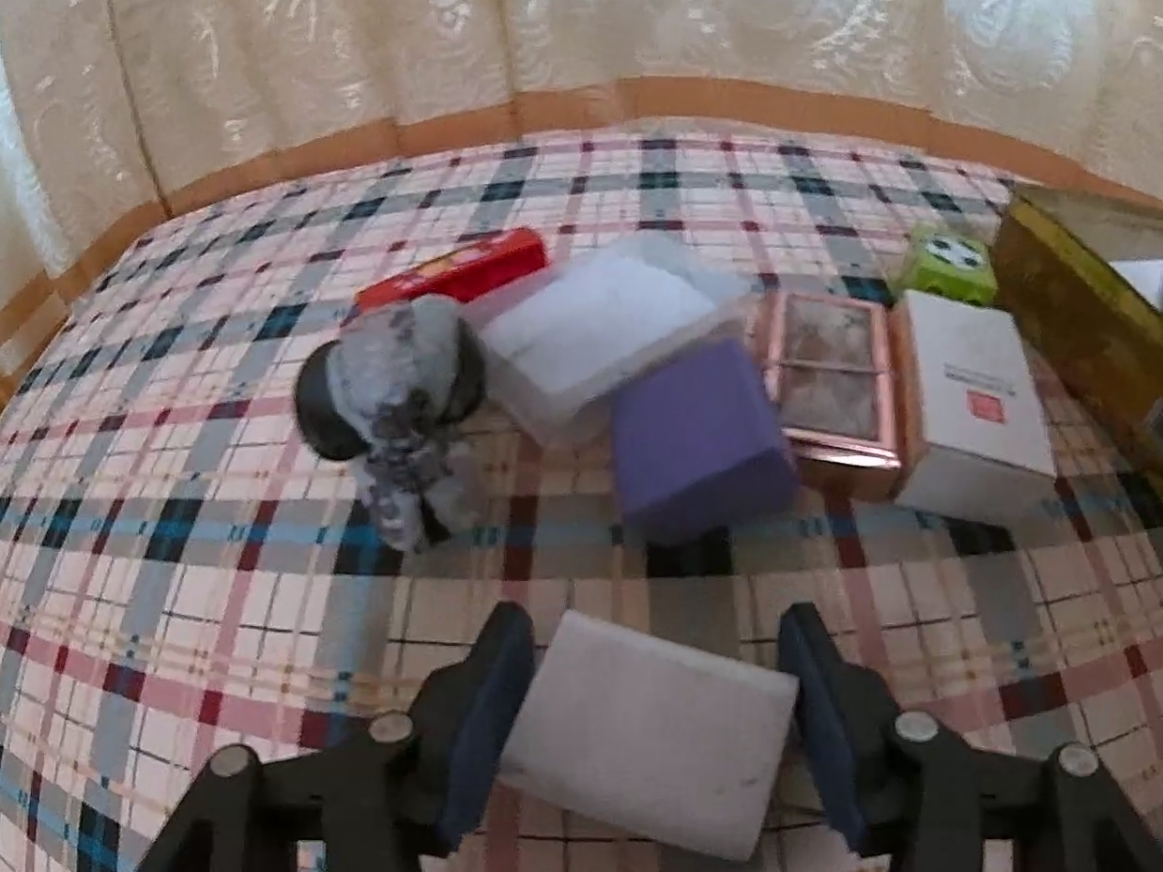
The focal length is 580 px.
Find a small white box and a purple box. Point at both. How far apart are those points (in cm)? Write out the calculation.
Small white box: at (980, 459), depth ≈ 12.8 cm
Purple box: at (704, 459), depth ≈ 12.6 cm
Difference in the image plane ≈ 7.1 cm
Depth difference = 12.8 − 12.6 = 0.2 cm
Distance = √(difference in the image plane² + depth difference²) = √(7.1² + 0.2²) = 7.1 cm
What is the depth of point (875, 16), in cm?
25.5
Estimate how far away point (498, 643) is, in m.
0.093
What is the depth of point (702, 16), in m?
0.281
